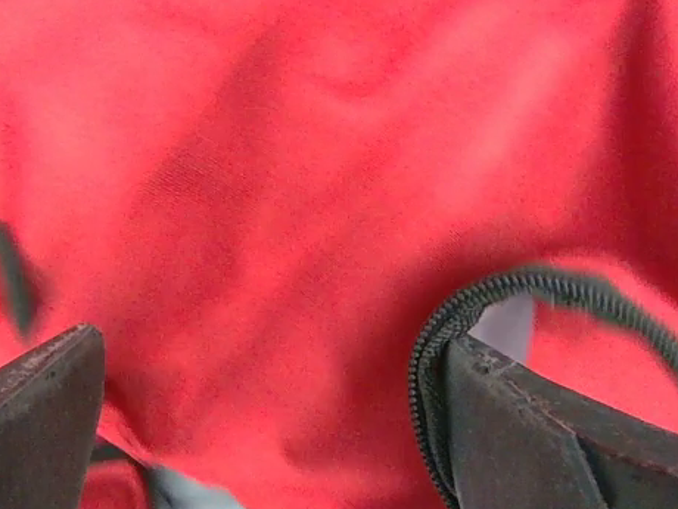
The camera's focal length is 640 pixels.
(1) Is pixel (x=301, y=183) nearer the camera than pixel (x=616, y=462) is?
[A] No [B] Yes
Solution: A
(2) Pixel (x=662, y=489) nearer to the lens than pixel (x=373, y=284)?
[A] Yes [B] No
Solution: A
(3) Looking at this photo, what's the depth of pixel (x=72, y=121)?
[A] 4 centimeters [B] 9 centimeters [C] 42 centimeters [D] 19 centimeters
Solution: D
(4) What is the depth value of pixel (x=342, y=421)?
[A] 12 centimeters [B] 7 centimeters [C] 20 centimeters [D] 32 centimeters
Solution: C
(5) Checking: how far is pixel (x=529, y=419) from my camera right now?
[A] 5 centimeters [B] 35 centimeters [C] 10 centimeters [D] 18 centimeters
Solution: C
(6) How far apart are pixel (x=301, y=183) and pixel (x=342, y=421) in real space, point to point?
[A] 4 centimeters [B] 31 centimeters [C] 15 centimeters [D] 7 centimeters
Solution: D
